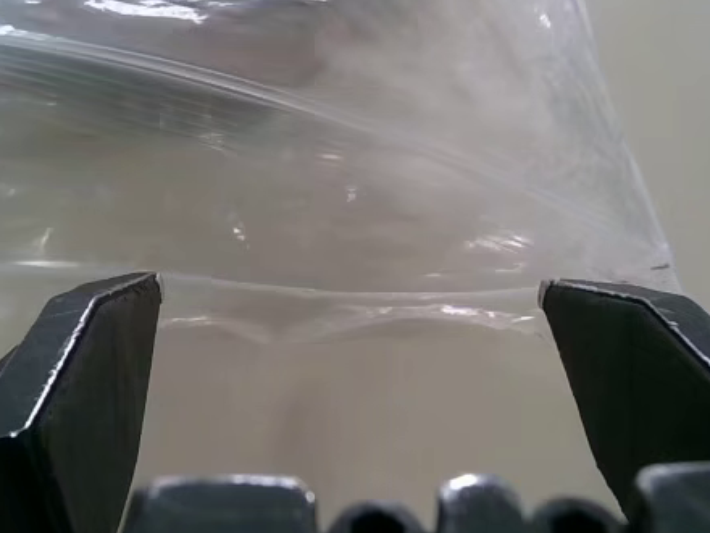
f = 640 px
How far is the spot at x=52, y=511 to the spot at x=693, y=440?
a: 11 centimeters
b: 7 centimeters
Answer: b
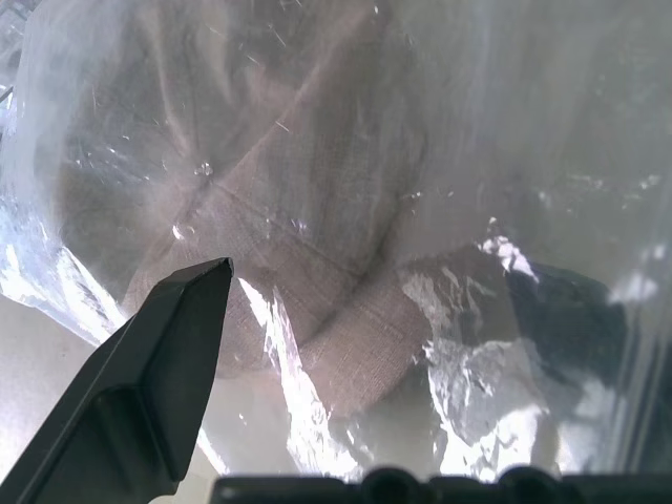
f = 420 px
How far is the spot at x=237, y=354 to the cap at x=263, y=189?
a: 1 centimeter
b: 2 centimeters
c: 5 centimeters
Answer: c
